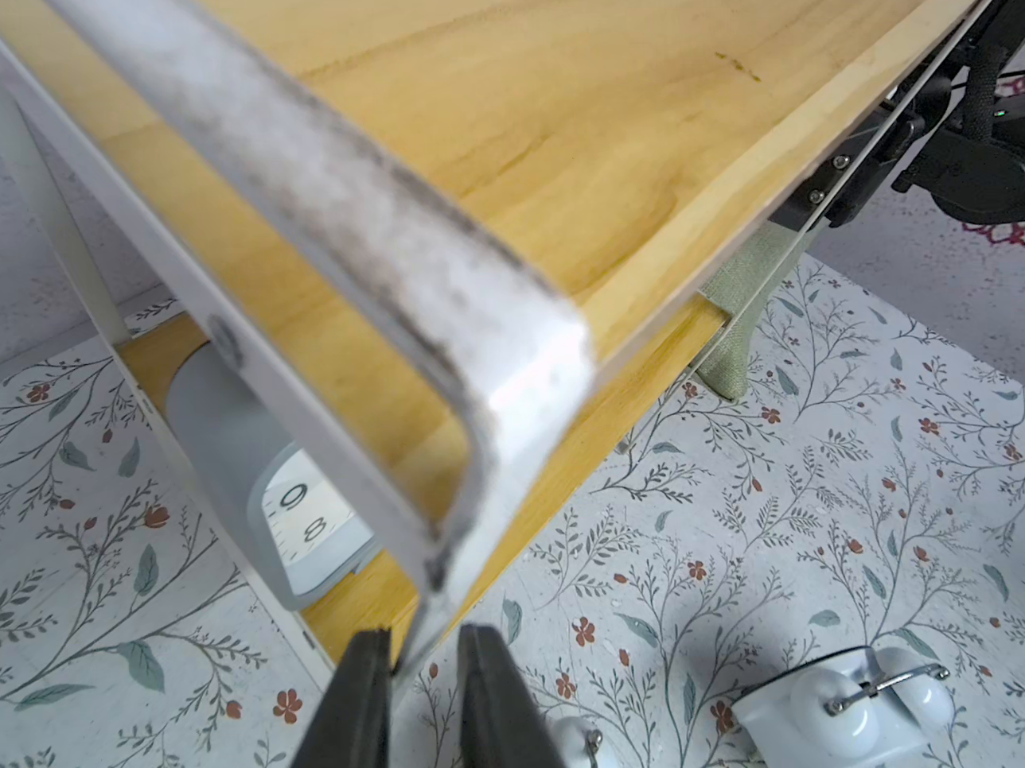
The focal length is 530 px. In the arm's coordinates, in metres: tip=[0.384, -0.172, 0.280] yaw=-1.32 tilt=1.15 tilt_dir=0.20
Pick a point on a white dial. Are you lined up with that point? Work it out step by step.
White dial: at (309, 511)
Where the gripper would land if lowered straight down: (439, 653)
Gap right in the image ≈ -0.032 m
Gap up in the image ≈ 0.043 m
Image right, in the arm's axes = (cos(yaw), sin(yaw)) = (cos(-1.32), sin(-1.32)) = (0.248, -0.969)
Image up, in the arm's axes = (-sin(yaw), cos(yaw)) = (0.969, 0.248)
Move = gap right × image right + gap up × image up = -0.032 × (0.248, -0.969) + 0.043 × (0.969, 0.248) = (0.034, 0.042) m
Target = tip + move = (0.384, -0.172) + (0.034, 0.042) = (0.418, -0.130) m
Distance to move = √(0.034² + 0.042²) = 0.054 m
Lined up (within 0.02 m)? 0.054 ≥ 0.02, so no
